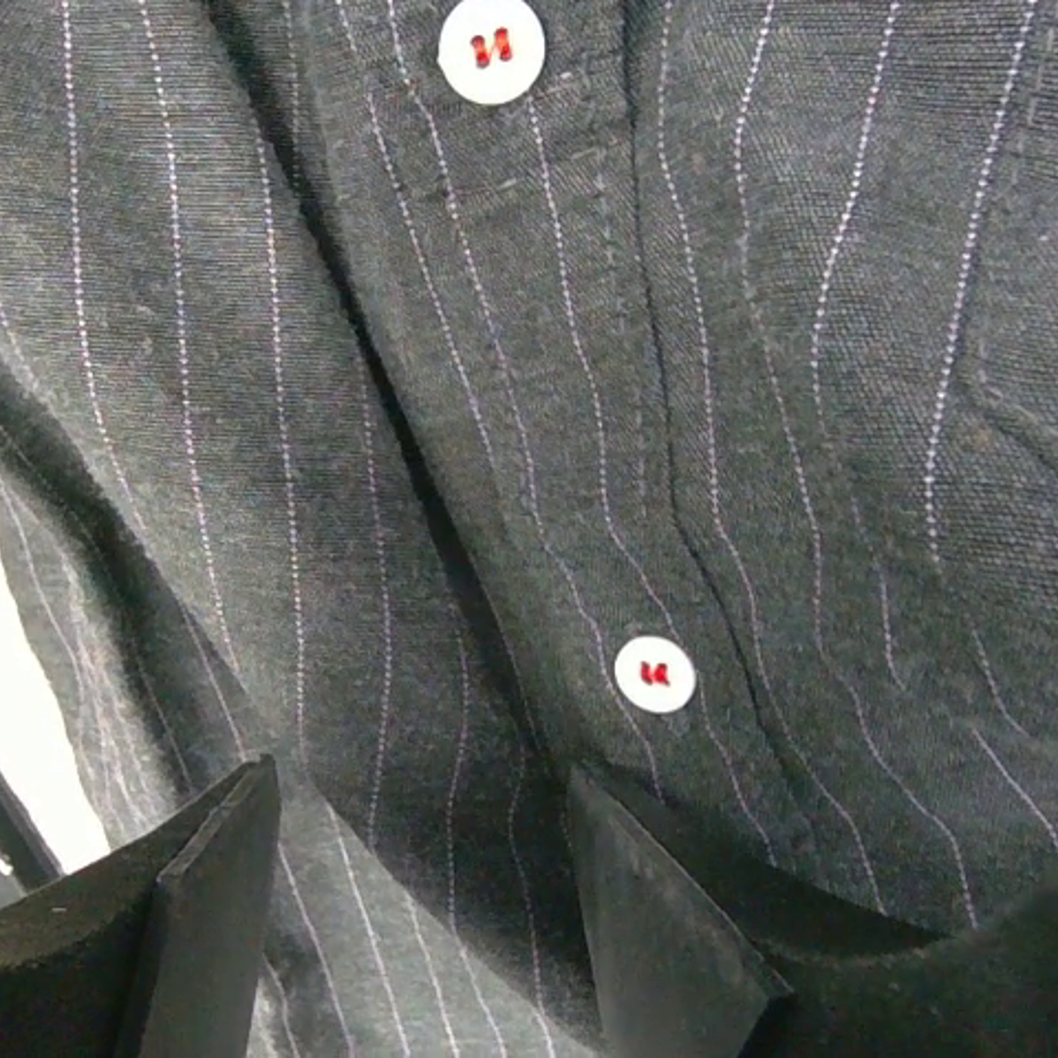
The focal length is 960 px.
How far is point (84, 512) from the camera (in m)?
0.166
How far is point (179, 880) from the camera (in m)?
0.089
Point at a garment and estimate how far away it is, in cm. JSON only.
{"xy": [787, 351], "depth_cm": 11.1}
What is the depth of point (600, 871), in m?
0.113
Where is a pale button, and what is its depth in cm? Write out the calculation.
Pixel: (508, 65)
Edges: (439, 52), (545, 52)
Apparent size = 545 − 439 = 106 px
Actual size ≈ 1.3 cm
Distance from the camera = focal length × actual size ÷ apparent size = 960 × 1.3 ÷ 106 = 11.8 cm
